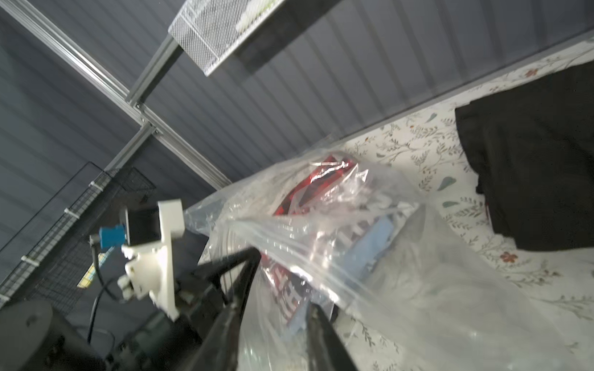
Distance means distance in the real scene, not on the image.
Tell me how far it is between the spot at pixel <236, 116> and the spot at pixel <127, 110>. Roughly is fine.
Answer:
Measured in 3D, the distance from the spot at pixel <236, 116> to the spot at pixel <127, 110> is 38 centimetres.
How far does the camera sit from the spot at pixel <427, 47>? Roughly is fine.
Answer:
The spot at pixel <427, 47> sits 51 centimetres from the camera.
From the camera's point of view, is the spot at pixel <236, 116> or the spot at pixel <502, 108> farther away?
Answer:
Between the spot at pixel <502, 108> and the spot at pixel <236, 116>, the object deeper in the scene is the spot at pixel <236, 116>.
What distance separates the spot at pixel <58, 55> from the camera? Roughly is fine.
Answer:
From the viewpoint of this photo, the spot at pixel <58, 55> is 65 centimetres away.
